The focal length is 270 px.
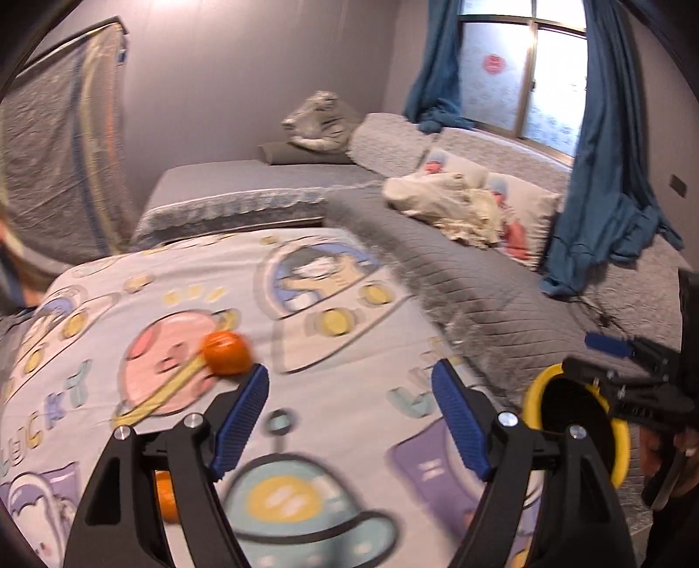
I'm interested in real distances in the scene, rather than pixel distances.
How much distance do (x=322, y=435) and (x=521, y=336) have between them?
650 millimetres

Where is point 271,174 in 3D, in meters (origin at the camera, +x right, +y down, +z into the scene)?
(-0.474, -0.732, 1.441)

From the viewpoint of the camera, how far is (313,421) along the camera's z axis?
23.9 centimetres

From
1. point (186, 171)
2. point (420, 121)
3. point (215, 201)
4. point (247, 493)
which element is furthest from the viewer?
point (420, 121)

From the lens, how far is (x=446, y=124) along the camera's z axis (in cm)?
139.2

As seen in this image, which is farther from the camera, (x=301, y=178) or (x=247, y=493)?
(x=301, y=178)

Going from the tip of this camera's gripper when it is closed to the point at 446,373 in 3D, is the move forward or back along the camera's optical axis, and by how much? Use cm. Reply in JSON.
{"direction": "back", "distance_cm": 2.6}

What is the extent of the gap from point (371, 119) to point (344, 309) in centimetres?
212.0

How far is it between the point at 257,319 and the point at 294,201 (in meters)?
1.040

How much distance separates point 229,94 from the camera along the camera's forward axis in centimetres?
140.4

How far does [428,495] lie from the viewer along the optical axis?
182 millimetres

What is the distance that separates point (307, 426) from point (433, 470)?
0.127 meters

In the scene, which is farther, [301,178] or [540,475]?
[301,178]

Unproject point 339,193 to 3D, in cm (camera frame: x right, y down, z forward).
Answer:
(-5.3, -51.8, 127.4)

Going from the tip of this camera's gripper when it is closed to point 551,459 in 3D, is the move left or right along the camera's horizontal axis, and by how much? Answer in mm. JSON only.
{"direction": "right", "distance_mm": 66}

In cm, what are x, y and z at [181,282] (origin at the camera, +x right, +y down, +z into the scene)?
(-26.9, -2.4, 36.7)

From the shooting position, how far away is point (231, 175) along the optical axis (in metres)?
1.369

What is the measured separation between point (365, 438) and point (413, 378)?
9.3 centimetres

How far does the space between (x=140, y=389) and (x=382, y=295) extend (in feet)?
1.172

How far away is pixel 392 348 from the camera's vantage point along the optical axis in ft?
1.061

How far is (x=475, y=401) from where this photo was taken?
85 millimetres

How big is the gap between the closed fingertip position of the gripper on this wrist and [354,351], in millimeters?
184

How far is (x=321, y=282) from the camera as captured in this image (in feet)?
1.348

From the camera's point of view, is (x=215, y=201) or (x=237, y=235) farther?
(x=215, y=201)

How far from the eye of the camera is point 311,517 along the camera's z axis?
163 millimetres

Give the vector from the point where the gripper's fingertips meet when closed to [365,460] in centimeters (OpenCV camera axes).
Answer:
(1.4, 11.3, 8.0)

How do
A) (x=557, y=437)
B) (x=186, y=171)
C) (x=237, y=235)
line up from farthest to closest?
(x=186, y=171)
(x=237, y=235)
(x=557, y=437)
